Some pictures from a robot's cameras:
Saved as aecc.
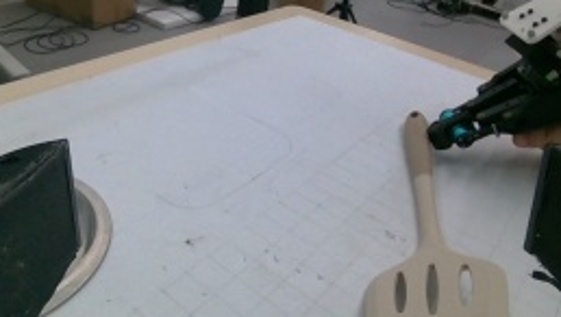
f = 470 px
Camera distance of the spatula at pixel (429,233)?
Approx. 35.9 cm.
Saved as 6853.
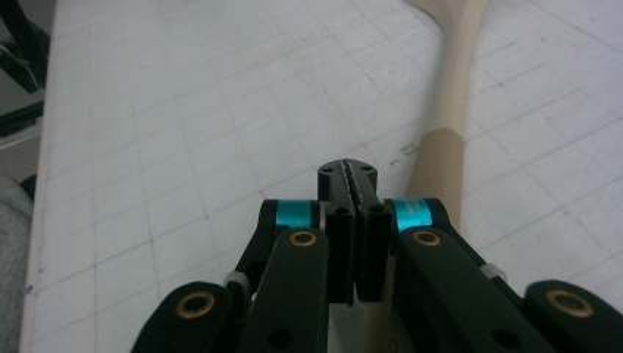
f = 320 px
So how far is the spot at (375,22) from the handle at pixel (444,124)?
Approx. 8.6 cm.
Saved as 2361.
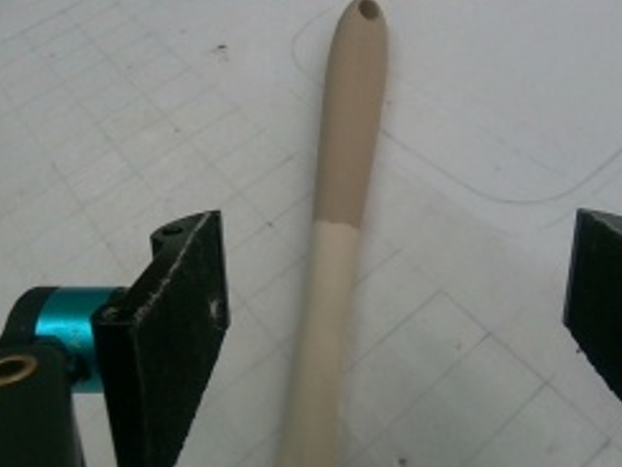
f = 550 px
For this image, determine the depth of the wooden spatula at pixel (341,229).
Approx. 18.2 cm.
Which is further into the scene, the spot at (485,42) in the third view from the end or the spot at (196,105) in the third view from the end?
The spot at (485,42) in the third view from the end.
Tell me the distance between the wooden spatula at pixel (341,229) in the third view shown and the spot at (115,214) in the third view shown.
Approx. 8.6 cm.
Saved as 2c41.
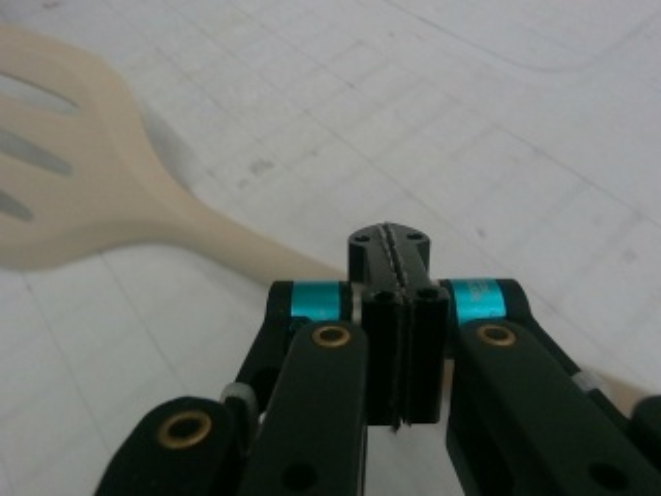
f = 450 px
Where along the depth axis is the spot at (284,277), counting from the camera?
Approx. 13.9 cm.
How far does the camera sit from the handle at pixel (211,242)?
Approx. 15.2 cm.
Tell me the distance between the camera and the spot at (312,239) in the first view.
Approx. 33.8 cm.
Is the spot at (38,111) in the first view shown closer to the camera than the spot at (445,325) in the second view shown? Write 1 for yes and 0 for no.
0
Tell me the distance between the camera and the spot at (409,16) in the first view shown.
Approx. 310.7 cm.
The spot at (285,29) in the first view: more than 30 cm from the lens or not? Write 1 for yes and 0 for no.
1
